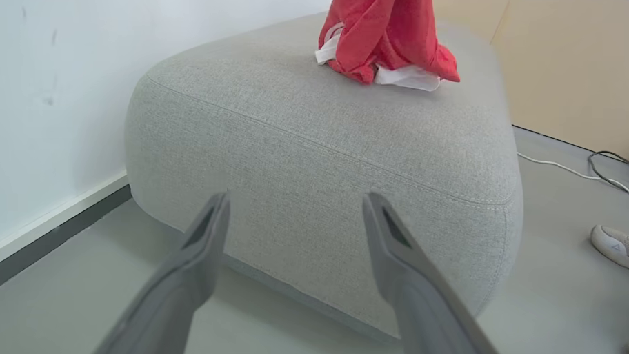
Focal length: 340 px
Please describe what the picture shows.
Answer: Two dark gripper fingers point towards a grey upholstered seat with a red and white fabric item on top, beside a pale wall on a grey floor.
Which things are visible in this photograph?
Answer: Grey ottoman, red and white fabric, gripper fingers, cables, part of a shoe, wall, floor
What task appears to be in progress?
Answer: Possibly picking up or handling fabric
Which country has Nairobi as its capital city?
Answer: Kenya
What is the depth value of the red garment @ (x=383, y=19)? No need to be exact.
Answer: Roughly 400 mm.
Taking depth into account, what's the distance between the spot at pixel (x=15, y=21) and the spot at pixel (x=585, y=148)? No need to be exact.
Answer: About 1635 mm.
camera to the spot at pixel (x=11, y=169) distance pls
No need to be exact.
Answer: Estimated at 425 mm.
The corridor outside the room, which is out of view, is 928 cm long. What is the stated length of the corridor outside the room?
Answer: The corridor is stated to be 928 cm long.
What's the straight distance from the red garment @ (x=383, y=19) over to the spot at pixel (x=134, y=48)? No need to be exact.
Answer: Estimated: 414 mm.
